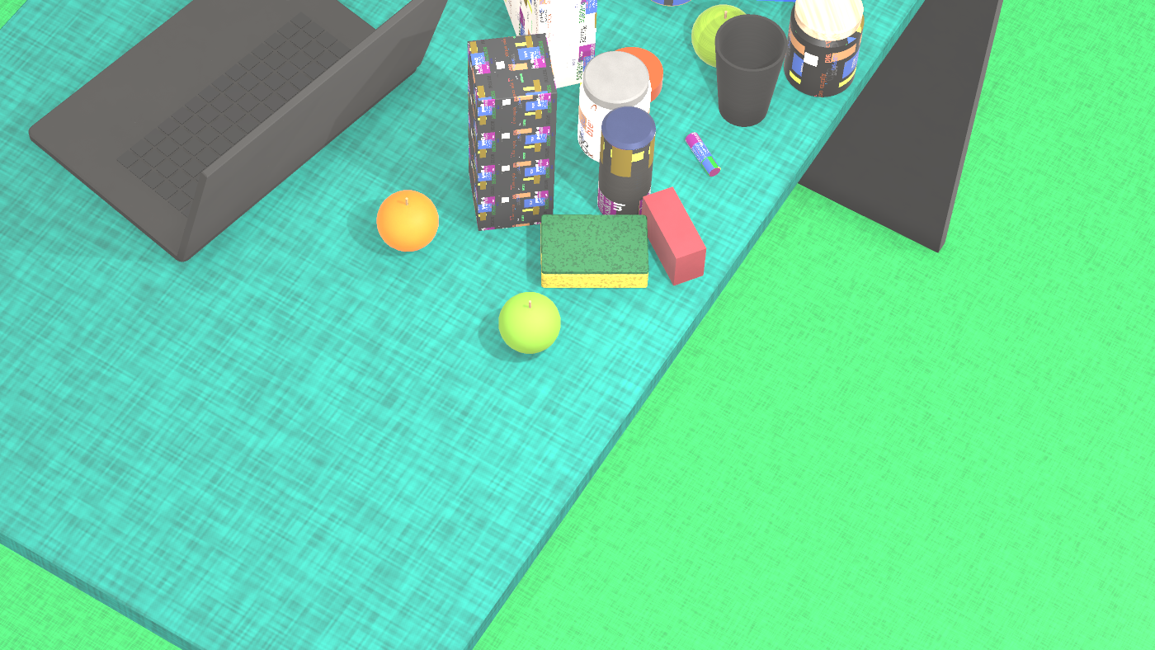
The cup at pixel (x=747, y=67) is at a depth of 2.9 m.
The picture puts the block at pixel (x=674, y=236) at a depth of 2.8 m.
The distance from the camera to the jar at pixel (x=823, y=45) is 2.9 m.
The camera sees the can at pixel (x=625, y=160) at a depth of 2.8 m.
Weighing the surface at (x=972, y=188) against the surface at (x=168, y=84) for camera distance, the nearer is the surface at (x=168, y=84).
